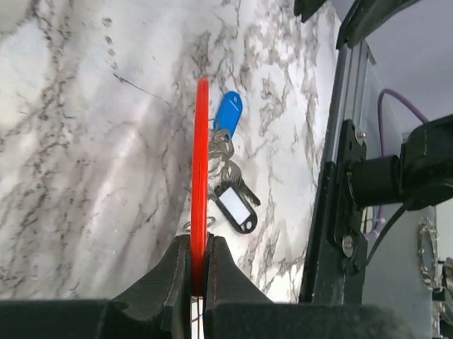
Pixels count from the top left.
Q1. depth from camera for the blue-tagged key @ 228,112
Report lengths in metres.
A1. about 0.266 metres

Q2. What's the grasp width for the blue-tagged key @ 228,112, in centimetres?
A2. about 2.1 centimetres

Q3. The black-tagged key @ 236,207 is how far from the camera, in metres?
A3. about 0.266 metres

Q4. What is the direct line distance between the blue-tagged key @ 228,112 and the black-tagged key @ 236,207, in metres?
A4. about 0.078 metres

